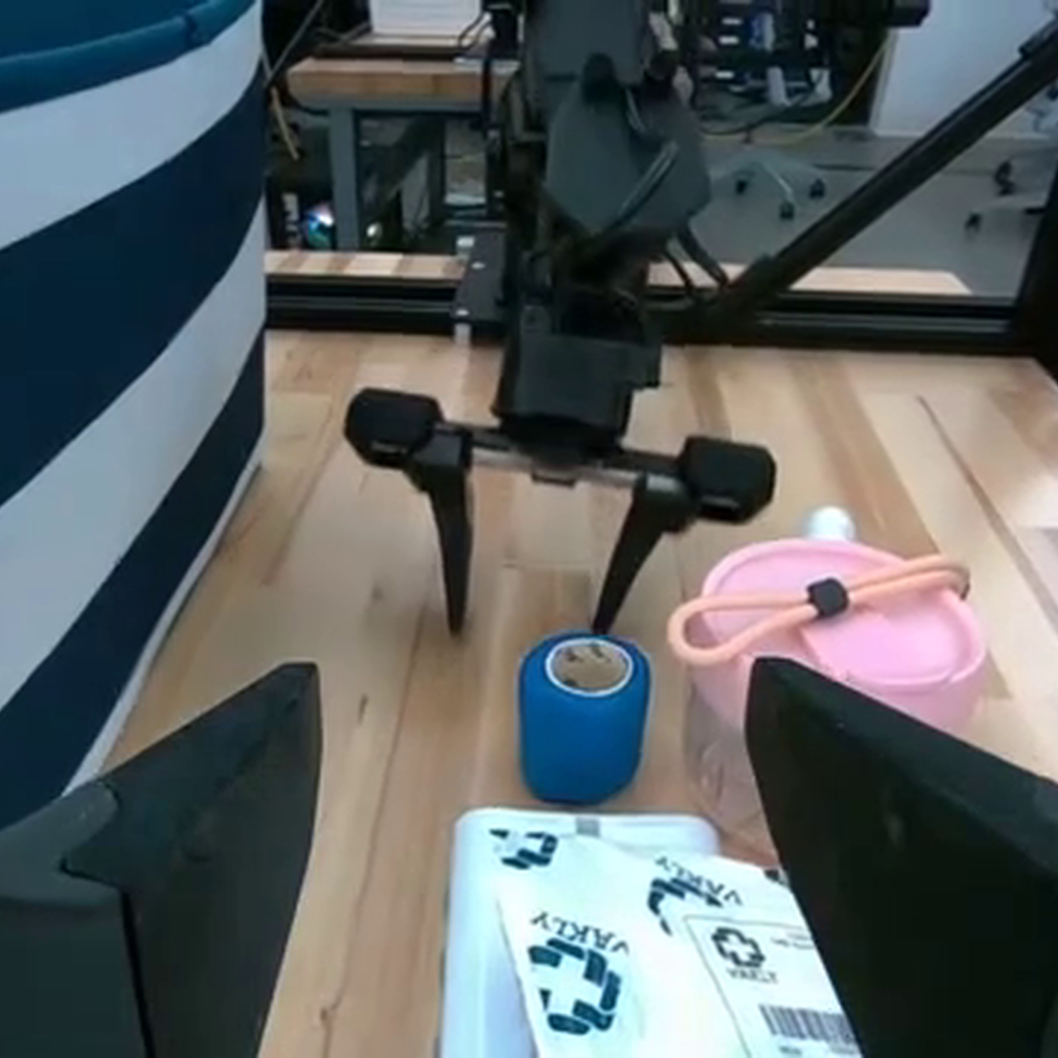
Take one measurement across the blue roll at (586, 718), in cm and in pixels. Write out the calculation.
True size ≈ 4.4 cm
Edges: (521, 718), (645, 718)
Size in the image = 645 − 521 = 124 px
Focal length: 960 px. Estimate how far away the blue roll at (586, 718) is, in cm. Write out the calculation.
Distance from the camera = focal length × true size / size in the image = 960 × 4.4 / 124 = 34.1 cm
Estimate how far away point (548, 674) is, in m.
0.35
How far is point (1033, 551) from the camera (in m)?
0.51
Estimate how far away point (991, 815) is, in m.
0.07
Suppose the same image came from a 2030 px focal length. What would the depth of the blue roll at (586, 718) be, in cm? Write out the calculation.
Distance from the camera = focal length × true size / size in the image = 2030 × 4.4 / 124 = 72.0 cm
